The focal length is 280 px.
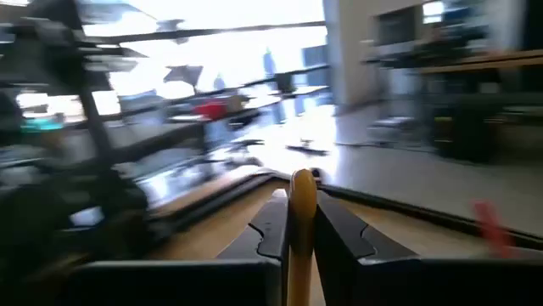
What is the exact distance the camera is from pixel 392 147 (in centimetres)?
336.2

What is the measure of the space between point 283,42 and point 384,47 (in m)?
1.560

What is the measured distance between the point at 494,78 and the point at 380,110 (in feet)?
6.006

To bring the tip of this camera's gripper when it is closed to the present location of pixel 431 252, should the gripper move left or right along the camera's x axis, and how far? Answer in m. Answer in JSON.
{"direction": "right", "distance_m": 0.235}

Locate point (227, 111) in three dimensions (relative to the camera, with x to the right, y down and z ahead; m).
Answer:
(-0.456, -0.389, 2.581)

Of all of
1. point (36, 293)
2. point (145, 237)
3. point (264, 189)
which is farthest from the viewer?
point (264, 189)

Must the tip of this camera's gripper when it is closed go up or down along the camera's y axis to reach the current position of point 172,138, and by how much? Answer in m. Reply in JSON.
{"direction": "up", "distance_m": 0.083}

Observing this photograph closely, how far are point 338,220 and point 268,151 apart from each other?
12.366 feet

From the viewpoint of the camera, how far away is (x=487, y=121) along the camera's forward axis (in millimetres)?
2627

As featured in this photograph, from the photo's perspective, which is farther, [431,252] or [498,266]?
[431,252]

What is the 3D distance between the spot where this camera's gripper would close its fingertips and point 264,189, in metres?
0.686

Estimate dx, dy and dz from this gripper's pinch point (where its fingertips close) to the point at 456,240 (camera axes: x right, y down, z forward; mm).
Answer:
(287, 126, 342)

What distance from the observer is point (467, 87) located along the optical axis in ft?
9.780

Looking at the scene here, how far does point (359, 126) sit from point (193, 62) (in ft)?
8.301

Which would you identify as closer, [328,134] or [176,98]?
[176,98]

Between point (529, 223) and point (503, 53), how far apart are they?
1937 millimetres

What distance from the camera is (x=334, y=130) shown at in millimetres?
4222

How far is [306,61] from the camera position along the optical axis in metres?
4.628

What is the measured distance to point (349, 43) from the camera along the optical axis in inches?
183.02

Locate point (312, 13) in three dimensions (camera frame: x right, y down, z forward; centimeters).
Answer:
(60.1, -233.6, 458.1)

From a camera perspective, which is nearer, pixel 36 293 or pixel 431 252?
pixel 36 293

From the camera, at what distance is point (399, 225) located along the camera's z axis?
1.700 feet

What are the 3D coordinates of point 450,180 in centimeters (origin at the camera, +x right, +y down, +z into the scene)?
(150.7, 23.5, 236.8)

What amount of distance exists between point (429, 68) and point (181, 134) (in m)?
2.876

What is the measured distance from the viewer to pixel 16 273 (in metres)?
0.230

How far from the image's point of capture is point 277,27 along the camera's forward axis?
13.851ft

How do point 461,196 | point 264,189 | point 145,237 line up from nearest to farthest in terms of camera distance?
point 145,237 → point 264,189 → point 461,196
